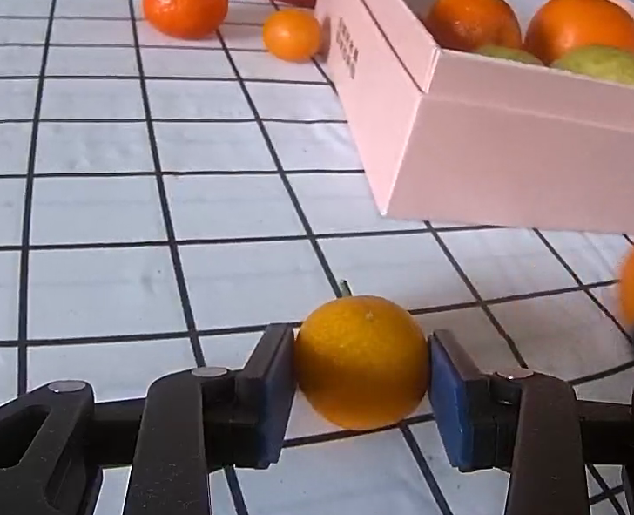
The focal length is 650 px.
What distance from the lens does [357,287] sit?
20.7 centimetres

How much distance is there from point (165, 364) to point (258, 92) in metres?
0.168

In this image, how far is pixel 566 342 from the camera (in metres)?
0.204

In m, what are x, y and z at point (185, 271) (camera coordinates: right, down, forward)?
(-0.040, 0.005, 0.197)

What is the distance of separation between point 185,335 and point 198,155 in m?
0.093

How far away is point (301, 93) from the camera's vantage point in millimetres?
305

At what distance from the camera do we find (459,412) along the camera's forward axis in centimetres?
11.0

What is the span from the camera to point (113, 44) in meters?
0.310

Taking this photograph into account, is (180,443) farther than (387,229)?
No

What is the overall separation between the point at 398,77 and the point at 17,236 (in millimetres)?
142

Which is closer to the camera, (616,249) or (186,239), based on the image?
(186,239)

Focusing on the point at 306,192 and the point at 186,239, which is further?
the point at 306,192

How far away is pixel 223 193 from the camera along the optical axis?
232 mm

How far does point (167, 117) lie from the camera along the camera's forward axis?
26.4cm

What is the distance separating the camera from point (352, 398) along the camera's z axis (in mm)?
140

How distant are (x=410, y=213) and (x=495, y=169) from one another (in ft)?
0.115

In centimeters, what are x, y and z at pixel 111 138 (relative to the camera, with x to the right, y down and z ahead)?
(-8.1, -4.5, 24.3)

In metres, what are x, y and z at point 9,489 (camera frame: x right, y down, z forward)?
(-0.036, 0.028, 0.067)

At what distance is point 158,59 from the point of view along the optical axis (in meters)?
0.305

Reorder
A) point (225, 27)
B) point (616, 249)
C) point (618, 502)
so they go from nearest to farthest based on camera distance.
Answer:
point (618, 502)
point (616, 249)
point (225, 27)

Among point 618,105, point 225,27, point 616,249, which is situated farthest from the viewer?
point 225,27

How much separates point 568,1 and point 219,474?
309 mm

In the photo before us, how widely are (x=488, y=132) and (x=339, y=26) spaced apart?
0.126 m
